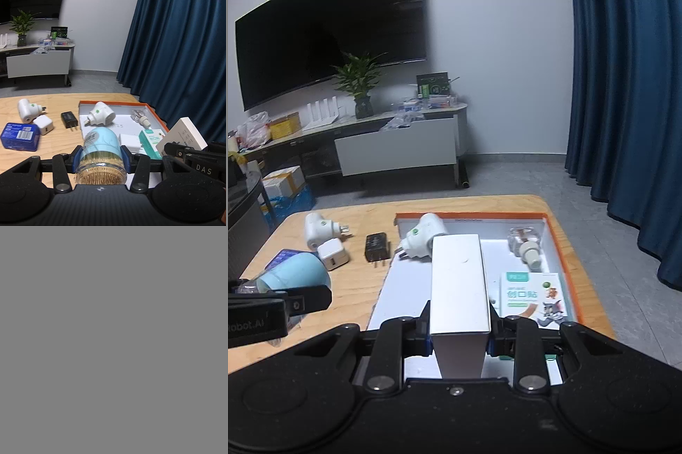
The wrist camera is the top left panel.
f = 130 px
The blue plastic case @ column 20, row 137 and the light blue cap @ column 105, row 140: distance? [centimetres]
My estimate is 19.8 cm.

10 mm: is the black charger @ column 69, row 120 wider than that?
yes

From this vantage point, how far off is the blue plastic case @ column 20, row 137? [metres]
Roughly 0.228 m.

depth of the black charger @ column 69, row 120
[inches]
I'd say 12.6 in.

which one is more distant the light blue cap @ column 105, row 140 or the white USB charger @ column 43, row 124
the white USB charger

